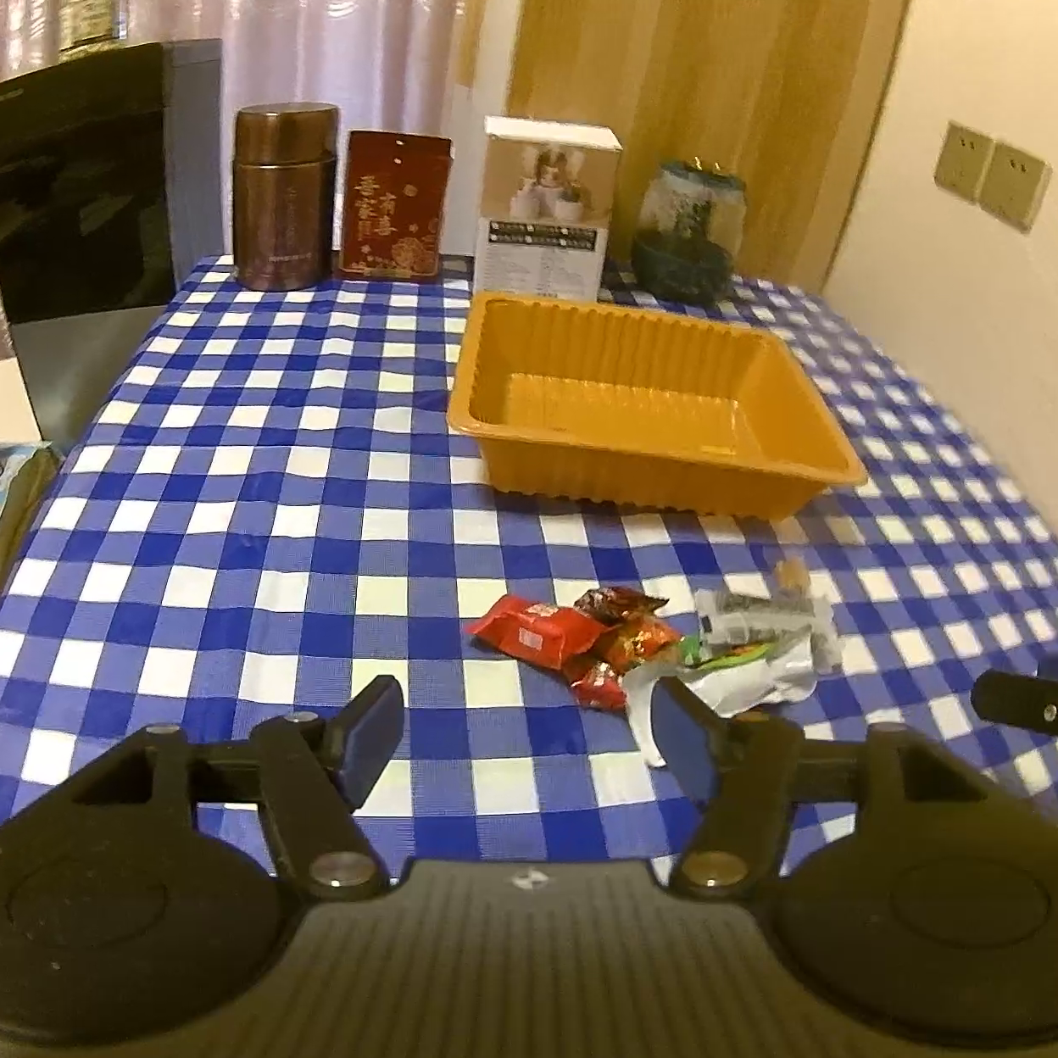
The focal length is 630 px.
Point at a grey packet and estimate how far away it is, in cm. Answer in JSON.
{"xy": [757, 613], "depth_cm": 33.4}
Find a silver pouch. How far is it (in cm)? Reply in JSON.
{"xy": [748, 676], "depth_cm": 30.0}
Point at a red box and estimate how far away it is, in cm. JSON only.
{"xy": [396, 204], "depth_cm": 57.7}
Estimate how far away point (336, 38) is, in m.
1.071
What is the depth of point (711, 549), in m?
0.401
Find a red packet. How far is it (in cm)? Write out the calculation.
Position in the image: (533, 632)
Edges: (488, 610), (589, 651)
Size in the image = sqrt((589 - 488)**2 + (651 - 610)**2) = 109 px
Actual size ~ 5.5 cm
Distance from the camera = focal length * actual size / size in the image = 630 * 5.5 / 109 = 31.8 cm
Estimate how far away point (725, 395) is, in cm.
54.1
